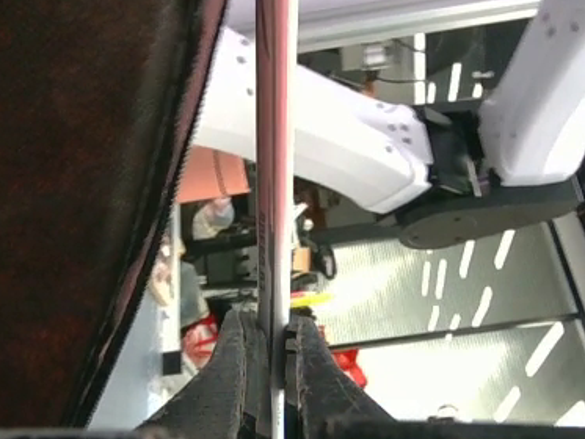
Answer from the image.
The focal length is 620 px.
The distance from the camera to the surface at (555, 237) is 394.2 centimetres.
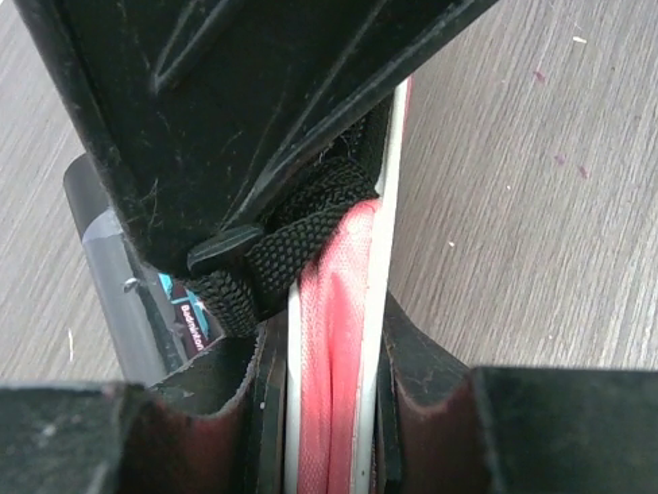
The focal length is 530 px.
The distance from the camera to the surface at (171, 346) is 30.3 centimetres.
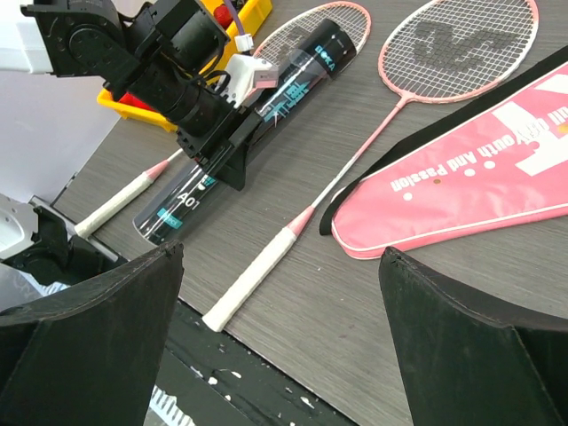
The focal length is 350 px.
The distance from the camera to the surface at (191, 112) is 40.2 centimetres.
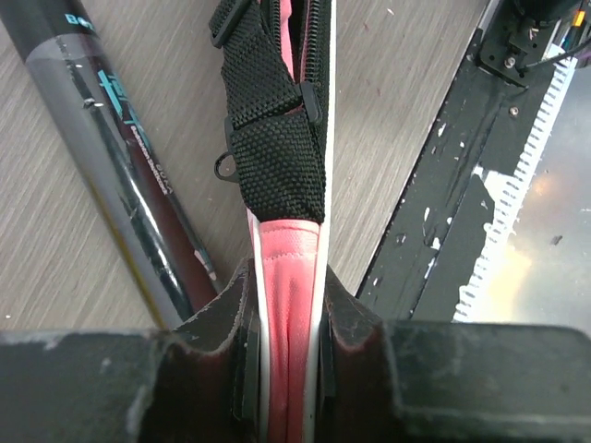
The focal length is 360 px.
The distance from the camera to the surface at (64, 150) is 33.9 centimetres.
